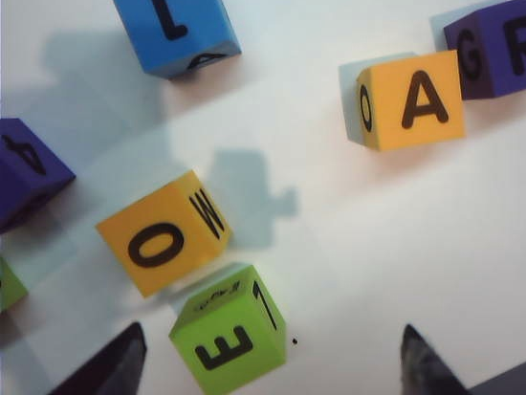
how far r the fingers from the yellow-orange cube at (x=173, y=230) Answer: approximately 16.3 centimetres
By how much, and which way, is the green cube at (x=13, y=290) off to the side of the gripper? Answer: left by 18.7 centimetres
how far left or right do the fingers have to go to be in line with the green block at (x=228, y=330) Answer: left by 4.2 centimetres
How far left or right should I steer the arm to line up with the blue block at (x=168, y=3)? Answer: left by 6.8 centimetres
Along the direction of approach, how far does the blue block at (x=168, y=3) lie ahead of the tips? Answer: approximately 17.3 centimetres
In the wrist-mounted camera's picture, how far above or below the tool's aim does the blue block at (x=168, y=3) appear? Answer: up by 4.4 centimetres
